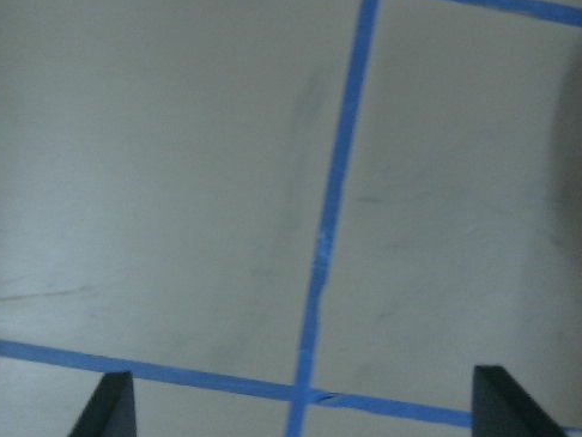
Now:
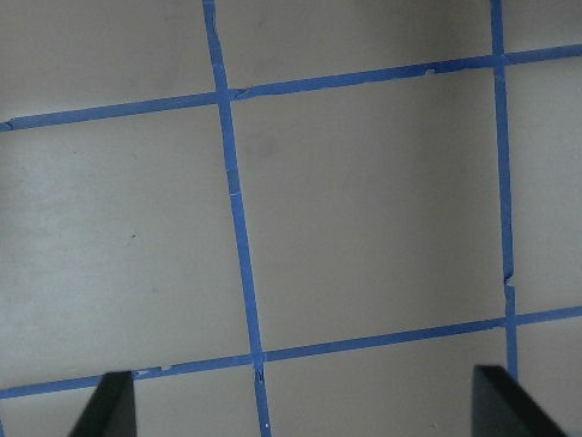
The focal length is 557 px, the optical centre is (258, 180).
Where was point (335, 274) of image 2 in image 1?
out of view
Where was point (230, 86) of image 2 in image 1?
[314, 385]
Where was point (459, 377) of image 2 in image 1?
out of view
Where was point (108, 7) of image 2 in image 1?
[179, 232]
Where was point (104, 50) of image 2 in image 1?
[154, 288]
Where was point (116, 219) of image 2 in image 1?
out of view
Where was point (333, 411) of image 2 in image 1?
out of view
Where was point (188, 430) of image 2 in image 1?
out of view
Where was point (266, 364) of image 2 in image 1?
out of view
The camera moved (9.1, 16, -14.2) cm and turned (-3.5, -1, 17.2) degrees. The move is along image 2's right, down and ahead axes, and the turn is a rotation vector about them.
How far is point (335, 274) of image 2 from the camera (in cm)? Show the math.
Match in image 1: out of view, so can't triangulate
Estimated depth ≈ 49.7 cm
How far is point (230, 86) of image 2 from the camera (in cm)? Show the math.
Match in image 1: (314, 385)
Lens distortion: small
With the camera's turn undone = (314, 385) rotated by (3.5, 1, -17.2) degrees = (375, 322)
Disparity in y = 322 − 86 = 236 px
Pixels from centre = 322 − 180 = 142 px
Depth = (focal length × move down − pixels from centre × move ahead) / disparity = (557 × 16 − 142 × (-14.2)) / 236 = (8912 − (-2016.4)) / 236 = 10928.4 / 236 = 46.3 cm
